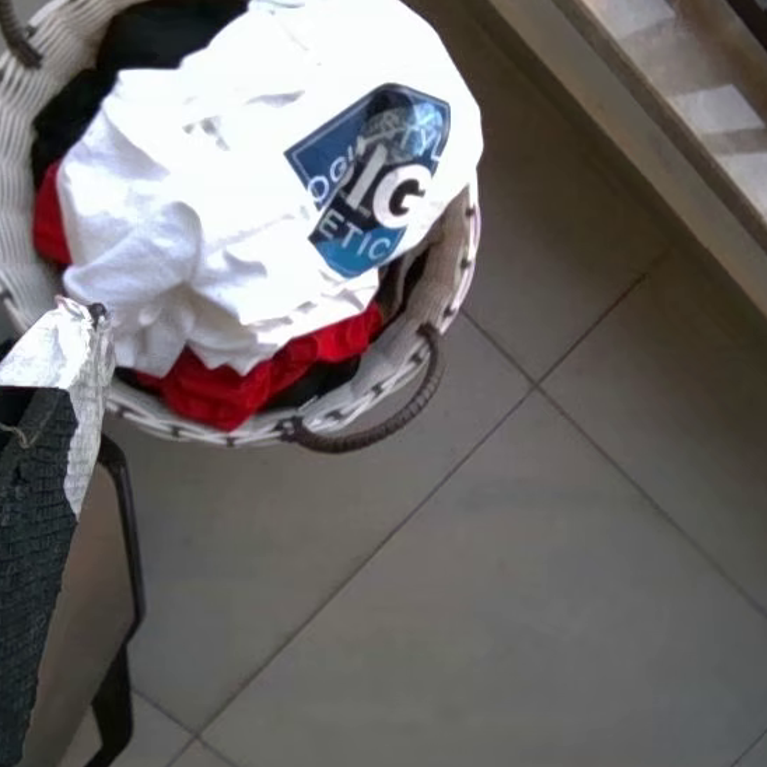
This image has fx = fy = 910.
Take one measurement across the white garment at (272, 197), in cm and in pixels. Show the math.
True size ≈ 21.6 cm
Endpoints: (193, 53), (339, 319)
Apparent size = √((339 - 193)² + (319 - 53)²) = 303 px
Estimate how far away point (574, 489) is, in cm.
120.6
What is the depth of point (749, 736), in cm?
132.5
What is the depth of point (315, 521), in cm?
118.2
